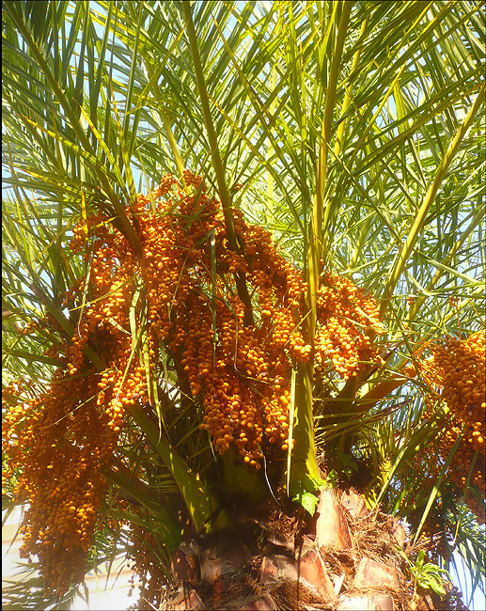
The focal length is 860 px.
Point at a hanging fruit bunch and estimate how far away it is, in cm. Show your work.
Position in the image: (462, 408)
Edge pixels: (455, 338), (479, 521)
Size in the image = √((479 - 455)² + (521 - 338)²) = 185 px
True size ≈ 42.0 cm
Distance from the camera = focal length · true size / size in the image = 860 · 42.0 / 185 = 195.2 cm
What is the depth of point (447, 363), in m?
1.978
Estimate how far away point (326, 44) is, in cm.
199.5
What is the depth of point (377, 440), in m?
2.455
